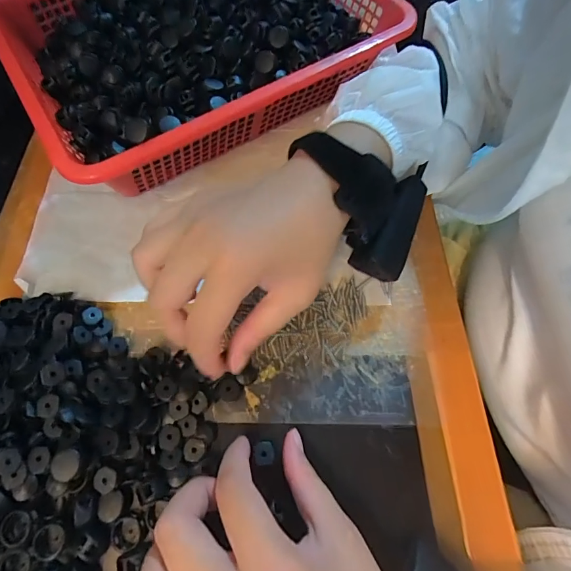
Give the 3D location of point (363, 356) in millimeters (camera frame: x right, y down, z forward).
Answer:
(51, 46, 278)

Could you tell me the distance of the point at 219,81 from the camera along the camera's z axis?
0.922 feet

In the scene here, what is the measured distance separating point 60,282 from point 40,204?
0.266ft

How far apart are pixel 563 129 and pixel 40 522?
323 millimetres

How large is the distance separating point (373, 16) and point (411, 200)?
0.194m

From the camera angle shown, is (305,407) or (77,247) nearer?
(305,407)

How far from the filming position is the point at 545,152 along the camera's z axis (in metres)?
0.179

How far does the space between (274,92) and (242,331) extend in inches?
6.61

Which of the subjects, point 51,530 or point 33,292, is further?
point 33,292

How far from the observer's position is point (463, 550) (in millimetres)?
243

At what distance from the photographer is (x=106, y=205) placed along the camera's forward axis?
312 millimetres

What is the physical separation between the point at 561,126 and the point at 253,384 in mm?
212

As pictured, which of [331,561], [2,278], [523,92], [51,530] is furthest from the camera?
[2,278]

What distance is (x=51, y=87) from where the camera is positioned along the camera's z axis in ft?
0.938

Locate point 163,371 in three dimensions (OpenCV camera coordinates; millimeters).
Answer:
(-78, 54, 254)

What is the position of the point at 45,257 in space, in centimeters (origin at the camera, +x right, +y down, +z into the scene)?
(-18.2, -2.1, 28.7)

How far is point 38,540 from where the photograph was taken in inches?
8.43

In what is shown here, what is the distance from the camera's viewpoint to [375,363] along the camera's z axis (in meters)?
0.277

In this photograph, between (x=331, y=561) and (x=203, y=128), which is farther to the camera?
(x=203, y=128)

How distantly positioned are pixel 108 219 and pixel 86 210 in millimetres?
24

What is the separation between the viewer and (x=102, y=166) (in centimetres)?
23.7

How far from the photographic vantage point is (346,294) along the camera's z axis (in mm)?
291

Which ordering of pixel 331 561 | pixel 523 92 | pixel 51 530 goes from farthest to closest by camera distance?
pixel 523 92 → pixel 51 530 → pixel 331 561
